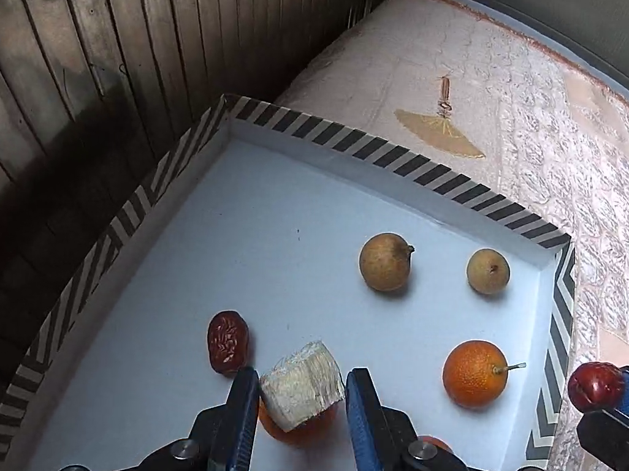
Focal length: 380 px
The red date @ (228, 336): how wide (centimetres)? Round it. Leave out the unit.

2

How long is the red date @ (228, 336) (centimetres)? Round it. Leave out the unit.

3

